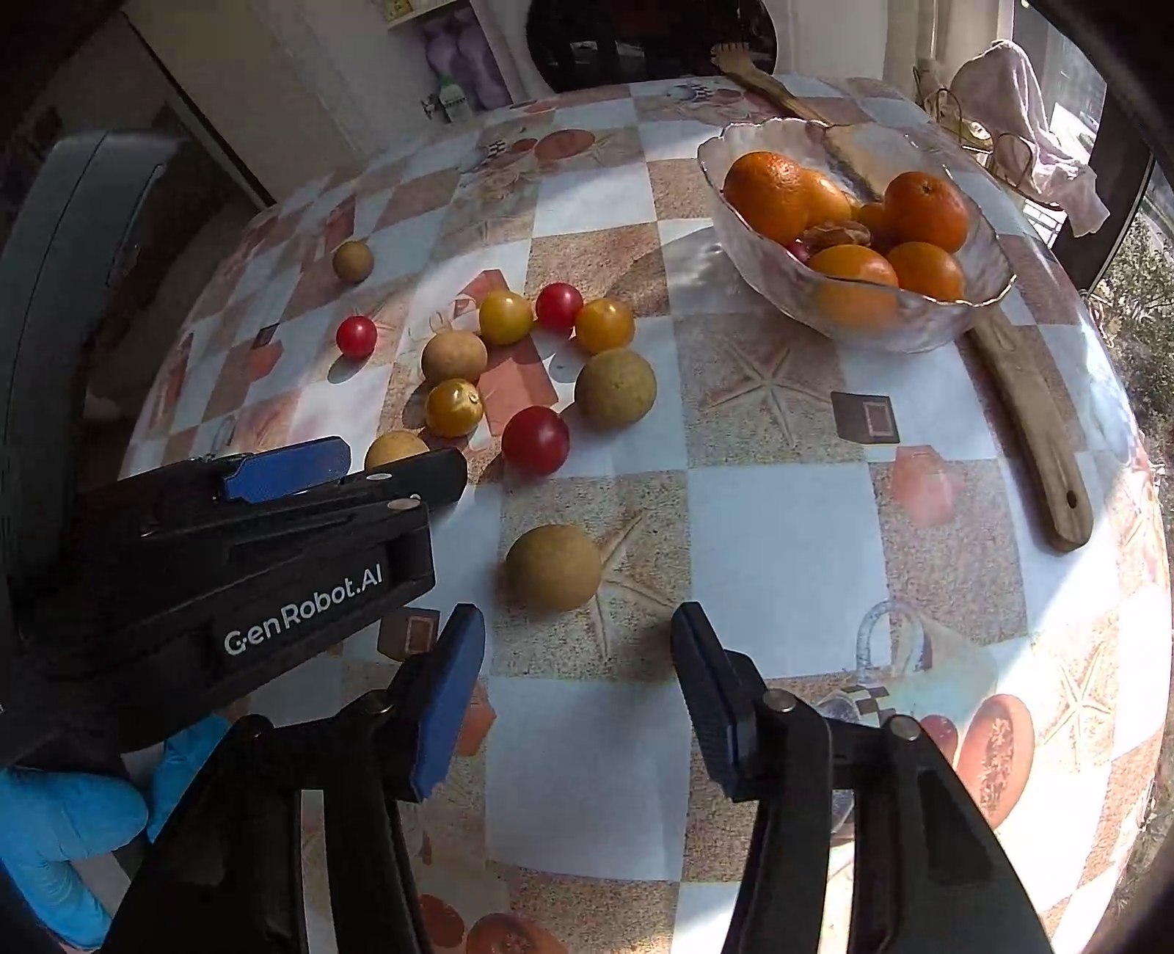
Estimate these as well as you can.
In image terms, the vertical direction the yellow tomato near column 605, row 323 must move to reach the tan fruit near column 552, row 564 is down.
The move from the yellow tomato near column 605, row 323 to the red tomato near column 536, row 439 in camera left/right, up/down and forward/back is 0.9 in to the left, 1.7 in down and 0.5 in back.
